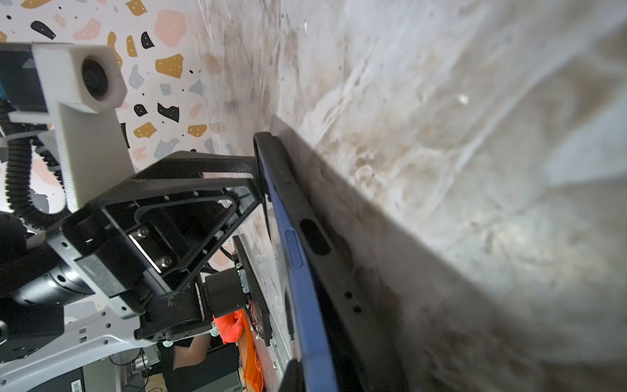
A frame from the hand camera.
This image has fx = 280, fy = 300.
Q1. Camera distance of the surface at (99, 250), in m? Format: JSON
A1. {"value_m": 0.153}

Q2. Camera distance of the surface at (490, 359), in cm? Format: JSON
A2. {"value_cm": 5.9}

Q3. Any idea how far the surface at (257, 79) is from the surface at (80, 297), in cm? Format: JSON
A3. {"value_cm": 19.8}

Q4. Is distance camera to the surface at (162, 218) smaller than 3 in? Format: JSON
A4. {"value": false}

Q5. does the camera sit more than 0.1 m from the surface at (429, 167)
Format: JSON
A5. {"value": false}

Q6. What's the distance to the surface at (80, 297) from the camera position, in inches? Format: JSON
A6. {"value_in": 8.4}

